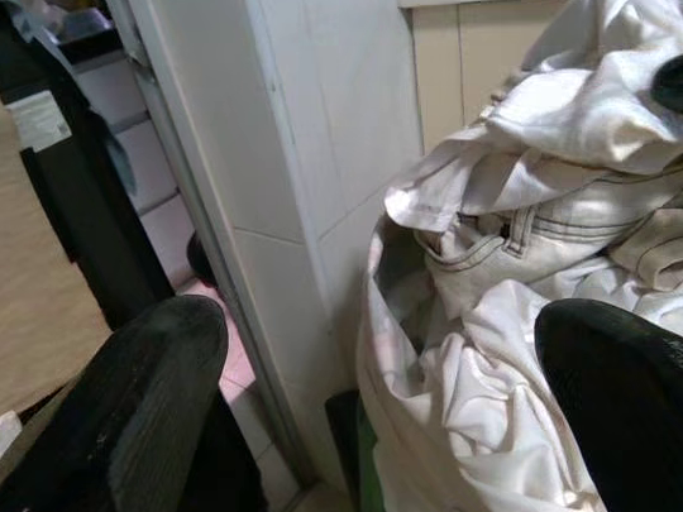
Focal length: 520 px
Give me the depth of pixel (x=582, y=283). (in centimetres) Format: JSON
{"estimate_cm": 25.7}
How far is pixel (x=287, y=202) from where the picture was taken? (in centimetres) Format: JSON
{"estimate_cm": 55.0}
What distance is pixel (x=266, y=1) from the camera at? (in centimetres) Format: JSON
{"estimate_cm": 44.3}
Let me know the depth of pixel (x=148, y=362). (in centimetres) Format: JSON
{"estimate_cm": 6.9}
camera to pixel (x=563, y=408) distance pls
(in centimetres) Format: JSON
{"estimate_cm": 9.6}
